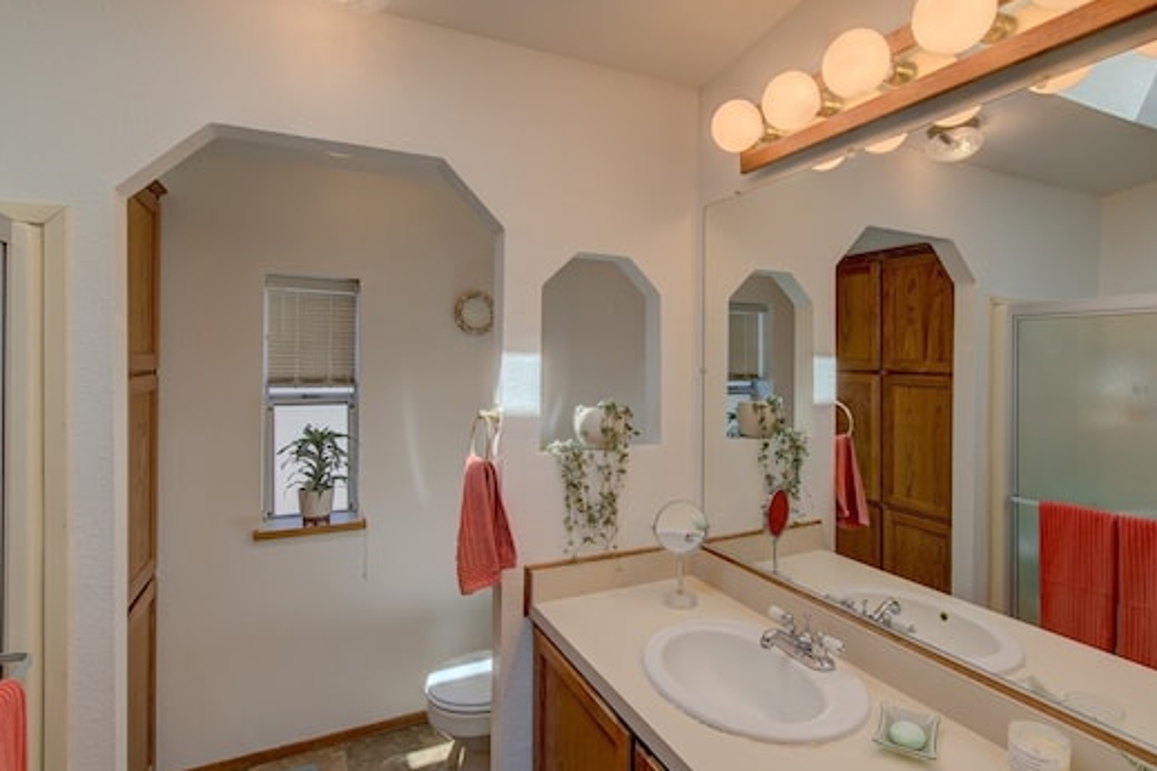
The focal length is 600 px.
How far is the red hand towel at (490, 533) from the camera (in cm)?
165.7
